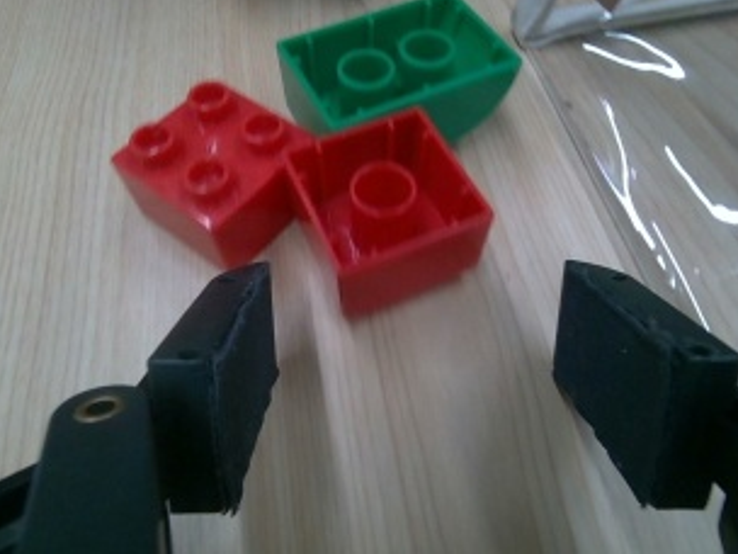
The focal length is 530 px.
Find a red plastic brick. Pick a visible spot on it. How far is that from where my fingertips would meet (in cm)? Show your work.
Where the fingertips would meet: pixel (412, 303), depth: about 11.2 cm
Red plastic brick: pixel (379, 239), depth: about 10.2 cm
Ahead = object depth - fingertip depth = 10.2 - 11.2 = -1.0 cm
Right of the fingertips: about -0.7 cm
Down from the fingertips: about -1.3 cm
Total distance = sqrt(ahead^2 + right^2 + down^2) = sqrt((-1.0)^2 + (-0.7)^2 + (-1.3)^2) = 1.8 cm
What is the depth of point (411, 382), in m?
0.10
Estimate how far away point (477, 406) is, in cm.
10.2
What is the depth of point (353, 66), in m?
0.12
